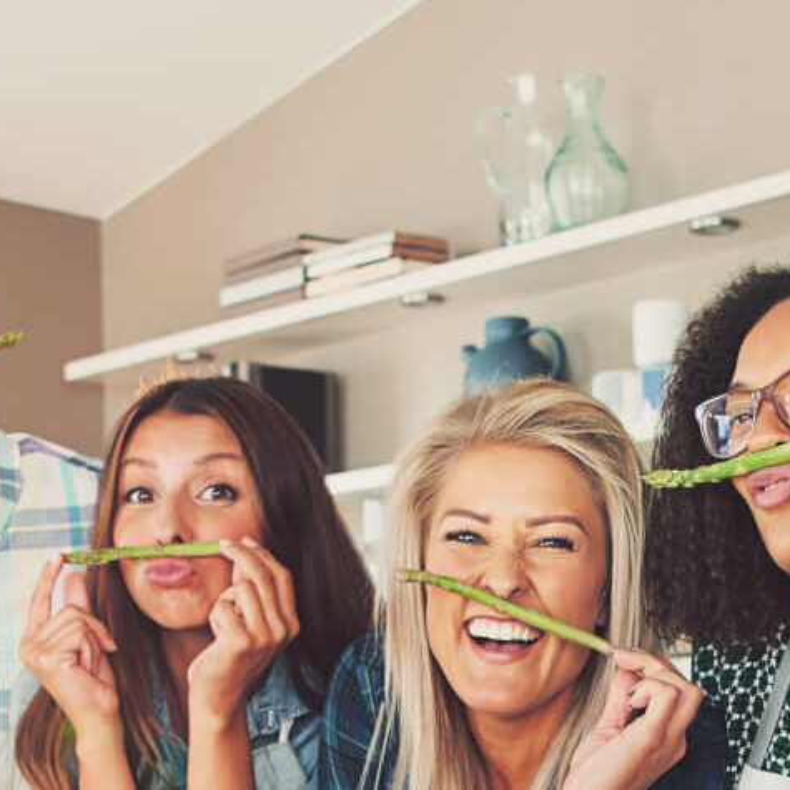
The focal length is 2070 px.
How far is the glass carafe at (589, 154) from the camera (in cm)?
378.9
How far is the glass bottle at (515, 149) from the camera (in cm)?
392.2
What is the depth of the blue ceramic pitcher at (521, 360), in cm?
392.4
